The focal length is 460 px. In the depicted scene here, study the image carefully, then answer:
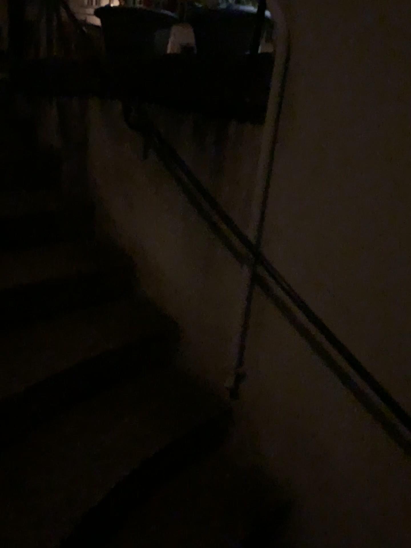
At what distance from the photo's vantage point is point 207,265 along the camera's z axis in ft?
5.53

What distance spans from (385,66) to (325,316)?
2.22 ft

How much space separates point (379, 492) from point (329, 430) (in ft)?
0.67

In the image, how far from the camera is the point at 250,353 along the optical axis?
1.59 meters

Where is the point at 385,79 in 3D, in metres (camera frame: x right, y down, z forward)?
(0.43, -0.45, 1.11)

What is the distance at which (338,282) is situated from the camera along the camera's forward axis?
129cm

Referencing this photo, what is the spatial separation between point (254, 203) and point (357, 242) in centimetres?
37

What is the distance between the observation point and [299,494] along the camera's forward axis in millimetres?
1522

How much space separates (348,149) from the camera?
3.95ft

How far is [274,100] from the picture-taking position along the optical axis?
134 centimetres

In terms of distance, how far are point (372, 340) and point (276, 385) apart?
1.33 feet

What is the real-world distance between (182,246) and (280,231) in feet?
1.58

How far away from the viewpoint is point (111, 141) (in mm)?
2004

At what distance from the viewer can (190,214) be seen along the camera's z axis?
1.71 m

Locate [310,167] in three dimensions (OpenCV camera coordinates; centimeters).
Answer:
(30, -28, 130)

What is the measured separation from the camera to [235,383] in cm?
167

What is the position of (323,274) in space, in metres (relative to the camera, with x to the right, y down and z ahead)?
(0.34, 0.02, 1.33)
